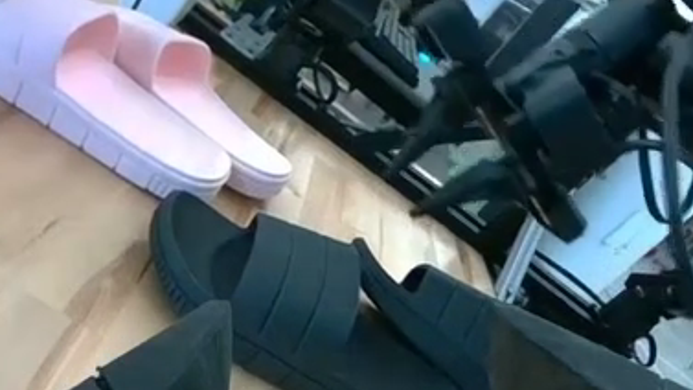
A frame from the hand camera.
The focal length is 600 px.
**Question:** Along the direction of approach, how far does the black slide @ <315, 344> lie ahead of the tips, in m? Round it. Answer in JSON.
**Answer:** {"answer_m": 0.19}

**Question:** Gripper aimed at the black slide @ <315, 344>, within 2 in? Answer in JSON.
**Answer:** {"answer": false}

